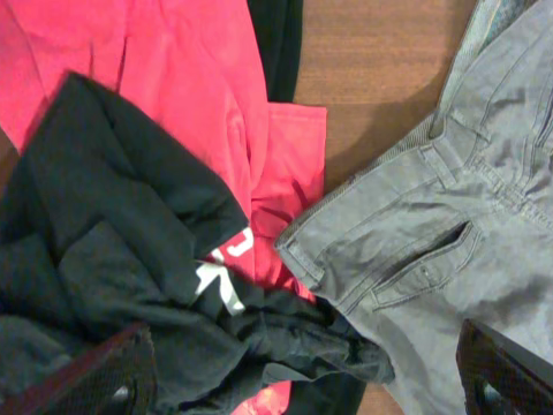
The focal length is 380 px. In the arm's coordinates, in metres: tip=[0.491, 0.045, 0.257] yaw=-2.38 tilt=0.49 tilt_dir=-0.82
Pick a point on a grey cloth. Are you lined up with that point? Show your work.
Grey cloth: at (500, 226)
Where the gripper would land: (305, 256)
Error right in the image ≈ 0.191 m
Error up in the image ≈ 0.028 m
Image right, in the arm's axes = (cos(yaw), sin(yaw)) = (cos(-2.38), sin(-2.38)) = (-0.724, -0.690)
Image up, in the arm's axes = (-sin(yaw), cos(yaw)) = (0.690, -0.724)
Move = error right × image right + error up × image up = 0.191 × (-0.724, -0.690) + 0.028 × (0.690, -0.724) = (-0.119, -0.152) m
Target = tip + move = (0.491, 0.045) + (-0.119, -0.152) = (0.372, -0.107) m
Length of the move = √((-0.119)² + (-0.152)²) = 0.193 m
Lined up (within 0.02 m)? 0.193 ≥ 0.02, so no
